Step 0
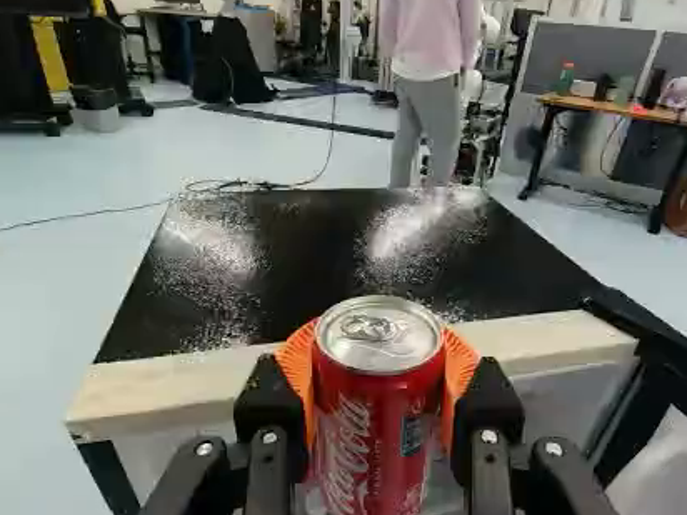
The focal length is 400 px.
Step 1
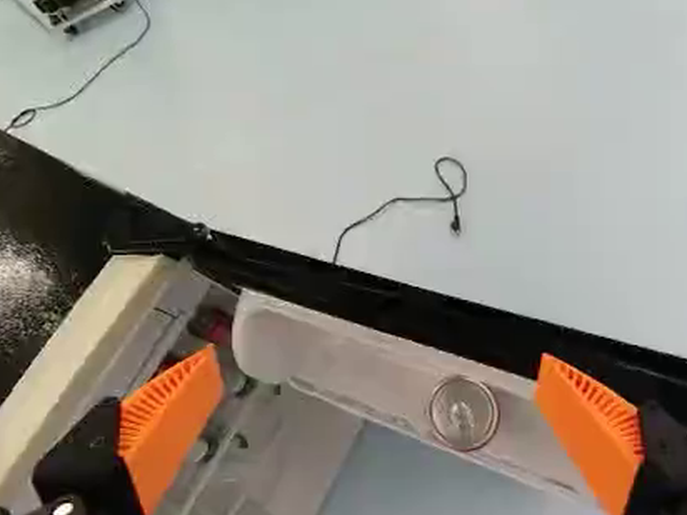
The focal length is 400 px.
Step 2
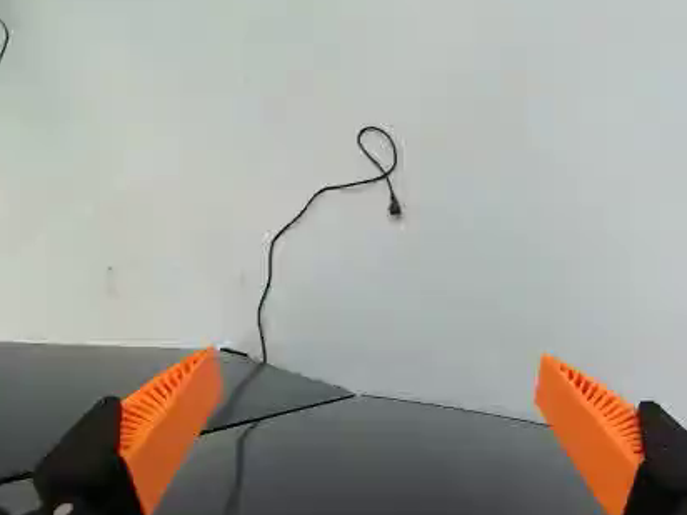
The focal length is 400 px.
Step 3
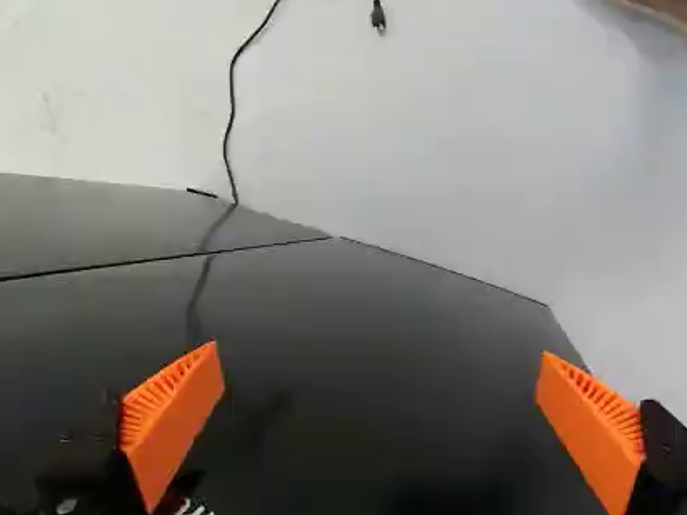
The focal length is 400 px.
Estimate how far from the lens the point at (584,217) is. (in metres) 0.73
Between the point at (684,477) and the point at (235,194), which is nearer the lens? point at (684,477)
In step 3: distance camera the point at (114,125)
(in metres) 1.10
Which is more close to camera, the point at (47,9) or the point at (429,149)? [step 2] point at (429,149)
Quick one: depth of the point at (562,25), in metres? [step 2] 0.97
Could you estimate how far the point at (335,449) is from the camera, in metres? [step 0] 0.18
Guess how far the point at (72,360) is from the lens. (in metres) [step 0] 1.35
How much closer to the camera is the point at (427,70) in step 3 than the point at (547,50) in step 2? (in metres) 0.15
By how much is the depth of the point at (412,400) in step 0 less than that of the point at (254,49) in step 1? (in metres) 1.73
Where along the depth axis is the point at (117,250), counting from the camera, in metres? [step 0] 1.99
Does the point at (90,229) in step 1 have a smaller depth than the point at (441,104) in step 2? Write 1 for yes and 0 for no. 1
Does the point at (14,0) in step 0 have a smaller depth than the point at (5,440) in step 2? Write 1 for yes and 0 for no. 0
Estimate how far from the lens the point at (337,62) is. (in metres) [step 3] 0.88
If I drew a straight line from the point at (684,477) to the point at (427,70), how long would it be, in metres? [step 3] 0.84
